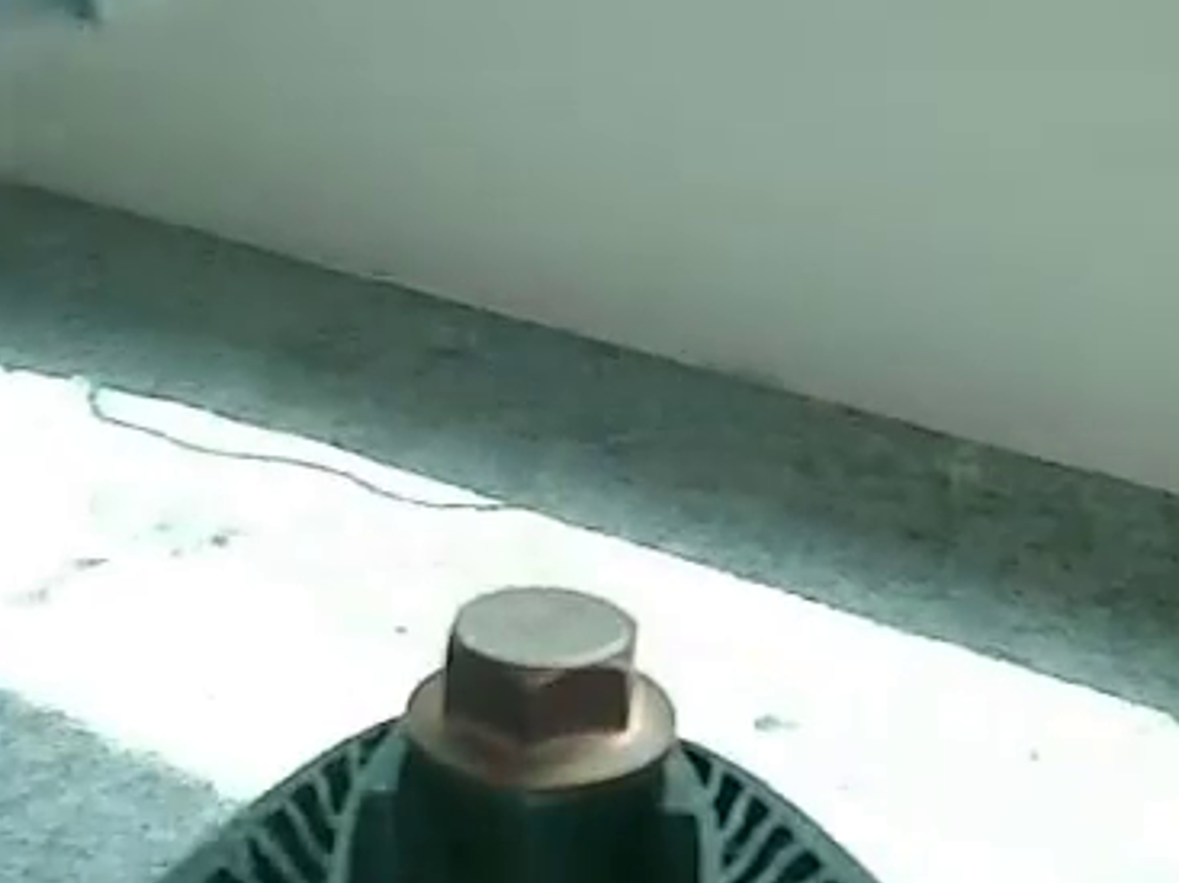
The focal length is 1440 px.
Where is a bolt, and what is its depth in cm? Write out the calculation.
Pixel: (538, 666)
Edges: (444, 666), (631, 666)
Span in pixels = 631 - 444 = 187 px
Real span ~ 1.5 cm
Distance from the camera = focal length * real span / span in pixels = 1440 * 1.5 / 187 = 11.6 cm
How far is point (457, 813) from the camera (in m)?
0.113
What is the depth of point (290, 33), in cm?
53.6
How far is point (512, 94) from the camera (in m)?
0.506
